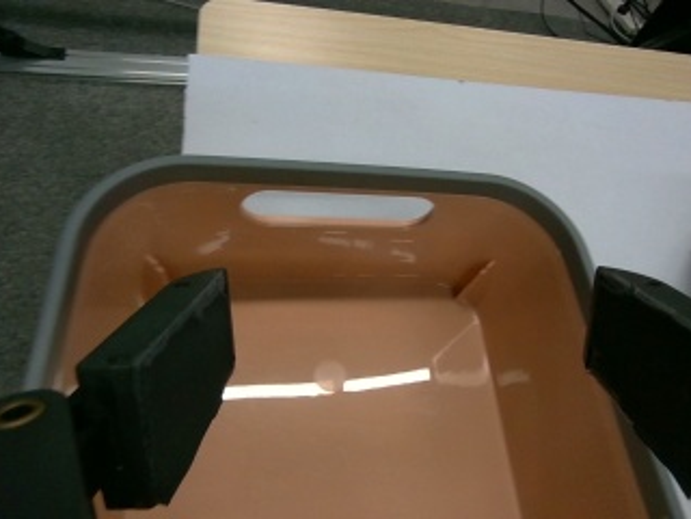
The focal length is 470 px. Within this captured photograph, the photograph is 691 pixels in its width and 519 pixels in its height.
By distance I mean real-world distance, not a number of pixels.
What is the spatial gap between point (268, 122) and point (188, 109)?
5.0 centimetres

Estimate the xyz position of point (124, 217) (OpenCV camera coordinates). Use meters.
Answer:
(-0.081, -0.015, 0.175)

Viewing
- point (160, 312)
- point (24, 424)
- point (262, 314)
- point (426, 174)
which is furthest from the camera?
point (262, 314)

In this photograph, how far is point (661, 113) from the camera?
0.391 m

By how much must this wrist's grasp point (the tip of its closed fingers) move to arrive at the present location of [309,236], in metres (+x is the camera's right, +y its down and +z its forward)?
(-0.033, -0.017, 0.111)

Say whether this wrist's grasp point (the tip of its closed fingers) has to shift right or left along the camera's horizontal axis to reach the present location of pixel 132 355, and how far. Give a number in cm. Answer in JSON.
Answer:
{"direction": "left", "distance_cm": 4.5}

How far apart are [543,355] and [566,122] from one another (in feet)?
0.767

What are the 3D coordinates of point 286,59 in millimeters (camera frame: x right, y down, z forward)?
(-46, -155, 365)

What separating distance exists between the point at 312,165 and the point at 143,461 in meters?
0.138

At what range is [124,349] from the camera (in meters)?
0.065

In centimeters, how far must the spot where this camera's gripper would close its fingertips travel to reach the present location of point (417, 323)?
14.6

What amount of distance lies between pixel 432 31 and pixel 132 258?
1.144 feet

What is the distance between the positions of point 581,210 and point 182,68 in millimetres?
1141

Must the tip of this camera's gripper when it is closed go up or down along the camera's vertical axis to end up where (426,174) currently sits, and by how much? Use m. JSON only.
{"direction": "up", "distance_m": 0.041}

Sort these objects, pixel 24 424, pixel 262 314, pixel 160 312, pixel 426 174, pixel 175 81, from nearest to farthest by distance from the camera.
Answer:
1. pixel 24 424
2. pixel 160 312
3. pixel 426 174
4. pixel 262 314
5. pixel 175 81

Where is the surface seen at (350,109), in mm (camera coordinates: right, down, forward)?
(4, -104, 323)

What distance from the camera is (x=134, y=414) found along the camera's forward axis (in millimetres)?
61

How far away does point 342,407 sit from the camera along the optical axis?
0.740ft

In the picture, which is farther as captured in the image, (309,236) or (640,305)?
(309,236)

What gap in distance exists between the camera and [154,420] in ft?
0.209

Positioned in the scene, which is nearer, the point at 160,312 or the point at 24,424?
the point at 24,424

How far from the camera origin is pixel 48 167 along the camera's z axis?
3.271ft

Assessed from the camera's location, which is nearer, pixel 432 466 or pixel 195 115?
pixel 432 466

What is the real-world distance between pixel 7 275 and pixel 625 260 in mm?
986

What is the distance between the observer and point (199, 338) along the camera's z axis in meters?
0.079

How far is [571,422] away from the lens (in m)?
0.187

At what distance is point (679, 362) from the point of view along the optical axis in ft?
0.227
